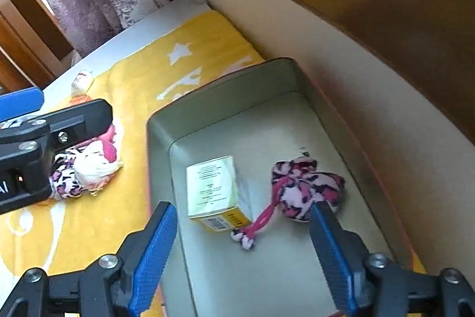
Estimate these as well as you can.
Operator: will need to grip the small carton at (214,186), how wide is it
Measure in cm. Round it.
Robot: 4cm
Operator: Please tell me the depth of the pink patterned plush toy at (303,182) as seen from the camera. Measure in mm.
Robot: 206mm
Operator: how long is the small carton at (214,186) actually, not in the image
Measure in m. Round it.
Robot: 0.06m
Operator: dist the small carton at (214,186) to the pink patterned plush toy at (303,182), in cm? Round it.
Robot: 7cm
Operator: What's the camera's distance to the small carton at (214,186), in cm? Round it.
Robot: 23cm
